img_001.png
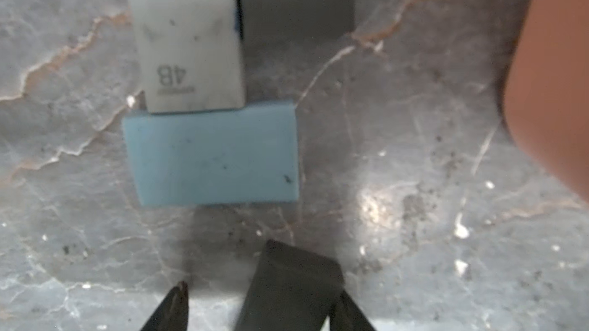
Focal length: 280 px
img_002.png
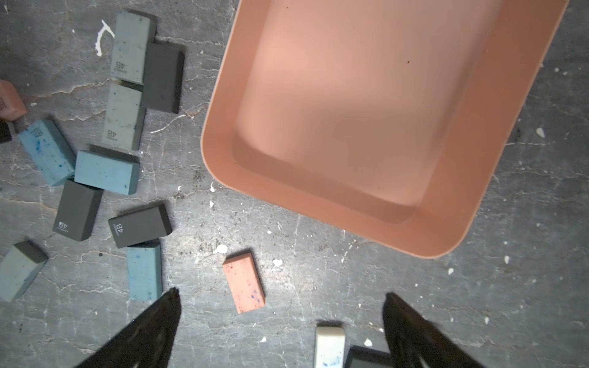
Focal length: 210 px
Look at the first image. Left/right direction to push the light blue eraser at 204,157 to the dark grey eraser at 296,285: right.
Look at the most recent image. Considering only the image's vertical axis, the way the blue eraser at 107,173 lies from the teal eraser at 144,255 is up.
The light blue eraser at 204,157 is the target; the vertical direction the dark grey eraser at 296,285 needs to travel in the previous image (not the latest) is up.
